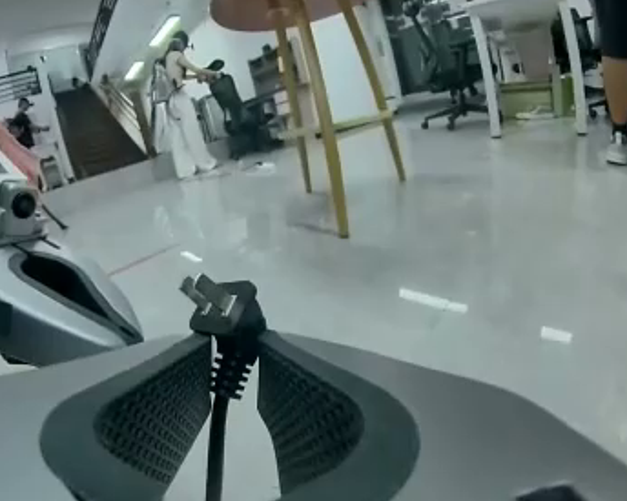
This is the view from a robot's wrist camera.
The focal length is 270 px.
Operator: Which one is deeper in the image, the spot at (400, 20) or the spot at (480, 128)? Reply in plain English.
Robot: The spot at (400, 20) is farther.
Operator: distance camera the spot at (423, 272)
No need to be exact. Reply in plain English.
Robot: About 2 ft.
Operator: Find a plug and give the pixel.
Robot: (221, 308)
